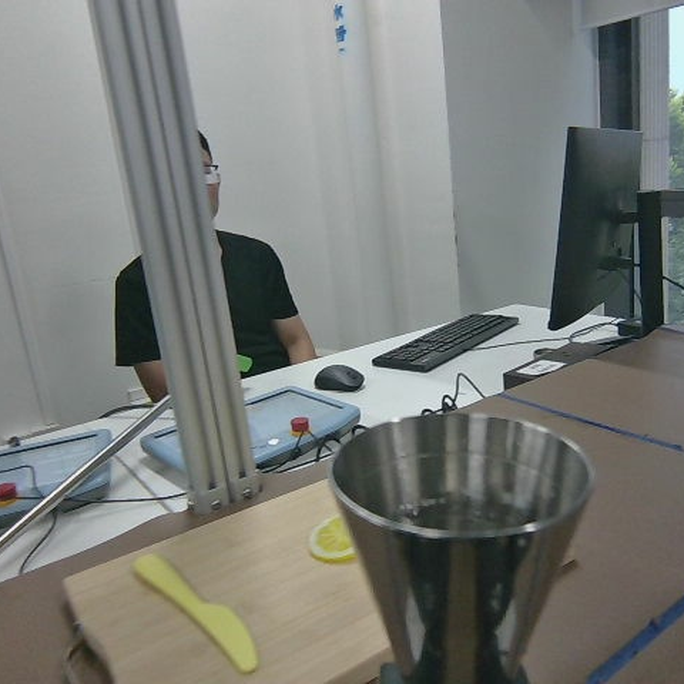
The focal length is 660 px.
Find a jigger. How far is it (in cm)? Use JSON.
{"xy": [462, 505], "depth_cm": 14.7}
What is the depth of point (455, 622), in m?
0.113
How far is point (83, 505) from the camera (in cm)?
88.2
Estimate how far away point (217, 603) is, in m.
0.471
